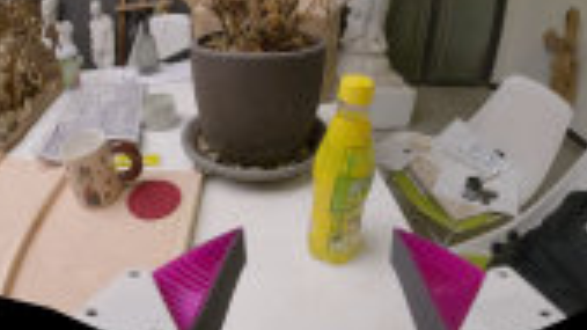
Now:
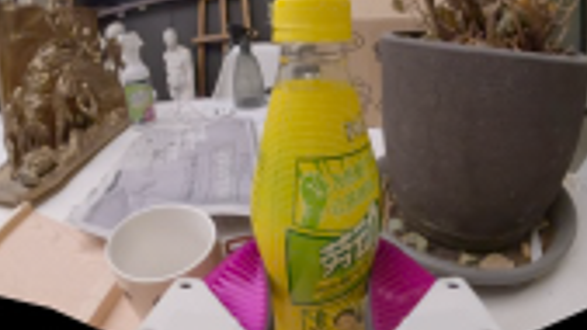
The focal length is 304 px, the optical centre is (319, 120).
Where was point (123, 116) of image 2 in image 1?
[58, 84]
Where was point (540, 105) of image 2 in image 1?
[247, 81]
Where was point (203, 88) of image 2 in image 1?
[121, 52]
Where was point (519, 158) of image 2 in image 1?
[242, 107]
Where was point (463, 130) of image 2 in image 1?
[212, 92]
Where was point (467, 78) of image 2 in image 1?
[210, 67]
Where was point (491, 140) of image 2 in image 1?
[225, 98]
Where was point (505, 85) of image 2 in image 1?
[226, 70]
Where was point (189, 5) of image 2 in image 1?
out of view
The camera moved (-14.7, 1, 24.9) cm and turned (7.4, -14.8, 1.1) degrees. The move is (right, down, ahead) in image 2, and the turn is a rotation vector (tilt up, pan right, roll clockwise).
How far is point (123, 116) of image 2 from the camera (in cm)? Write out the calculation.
Same point in image 1: (58, 84)
Lens distortion: too large to triangulate
Depth ≈ 64.3 cm
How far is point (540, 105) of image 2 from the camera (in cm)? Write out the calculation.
Same point in image 1: (247, 81)
Lens distortion: too large to triangulate
Depth ≈ 17.2 cm
